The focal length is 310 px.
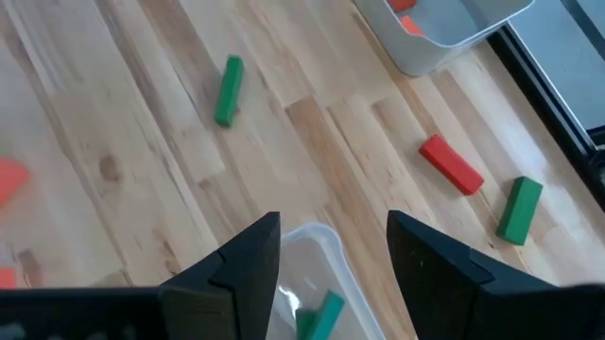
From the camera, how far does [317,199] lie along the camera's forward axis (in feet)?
1.150

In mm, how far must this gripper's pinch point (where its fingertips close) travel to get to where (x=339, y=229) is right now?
244

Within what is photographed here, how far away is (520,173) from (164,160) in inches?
16.77

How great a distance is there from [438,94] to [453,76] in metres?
0.035

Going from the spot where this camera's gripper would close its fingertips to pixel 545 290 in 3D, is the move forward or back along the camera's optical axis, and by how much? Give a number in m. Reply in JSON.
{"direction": "back", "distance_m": 0.065}

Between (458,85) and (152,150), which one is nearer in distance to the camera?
(152,150)

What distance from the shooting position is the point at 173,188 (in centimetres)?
33.6

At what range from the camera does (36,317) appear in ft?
0.120

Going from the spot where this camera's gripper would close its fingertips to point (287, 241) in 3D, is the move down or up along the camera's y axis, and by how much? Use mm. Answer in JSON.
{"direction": "down", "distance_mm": 57}

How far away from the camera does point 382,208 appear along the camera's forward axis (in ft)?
1.170

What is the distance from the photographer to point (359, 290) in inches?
13.05

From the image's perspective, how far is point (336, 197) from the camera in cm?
35.3

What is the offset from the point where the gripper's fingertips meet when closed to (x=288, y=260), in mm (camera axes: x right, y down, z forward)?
(-32, 77, 220)

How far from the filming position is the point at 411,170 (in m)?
0.367

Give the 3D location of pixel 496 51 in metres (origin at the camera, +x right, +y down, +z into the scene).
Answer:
(0.247, -0.158, 0.400)

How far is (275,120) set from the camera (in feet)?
1.180

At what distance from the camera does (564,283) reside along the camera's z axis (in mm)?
362

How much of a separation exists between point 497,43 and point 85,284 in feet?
1.829

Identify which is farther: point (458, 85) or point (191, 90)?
point (458, 85)

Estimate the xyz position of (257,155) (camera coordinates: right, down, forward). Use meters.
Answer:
(-0.058, -0.018, 0.351)

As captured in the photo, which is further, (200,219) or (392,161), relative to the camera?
(392,161)

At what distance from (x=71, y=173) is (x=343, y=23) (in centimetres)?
36.0

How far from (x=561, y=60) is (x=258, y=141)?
1749mm

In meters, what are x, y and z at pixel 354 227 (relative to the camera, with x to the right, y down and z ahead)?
(0.052, 0.064, 0.350)

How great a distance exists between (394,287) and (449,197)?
0.408 ft
